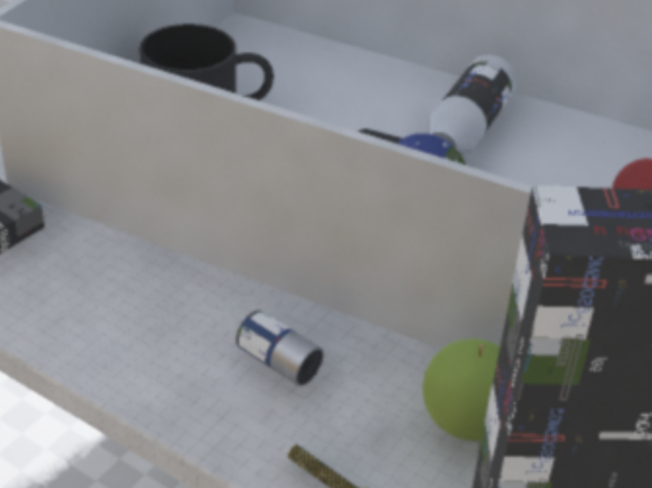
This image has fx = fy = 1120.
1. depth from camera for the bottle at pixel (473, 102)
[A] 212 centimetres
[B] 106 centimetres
B
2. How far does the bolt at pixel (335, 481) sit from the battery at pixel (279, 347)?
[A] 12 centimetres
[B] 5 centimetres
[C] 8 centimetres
A
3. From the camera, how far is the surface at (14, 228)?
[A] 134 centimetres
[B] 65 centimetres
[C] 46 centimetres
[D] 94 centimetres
D
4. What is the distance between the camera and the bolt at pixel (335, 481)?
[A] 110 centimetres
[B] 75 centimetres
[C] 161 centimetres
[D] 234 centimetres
B
